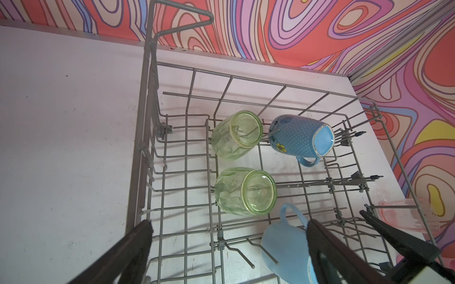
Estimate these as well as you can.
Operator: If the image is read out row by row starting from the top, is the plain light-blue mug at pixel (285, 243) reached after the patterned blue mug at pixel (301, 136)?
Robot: Yes
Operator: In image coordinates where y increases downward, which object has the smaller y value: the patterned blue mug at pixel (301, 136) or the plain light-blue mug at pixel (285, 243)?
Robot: The patterned blue mug
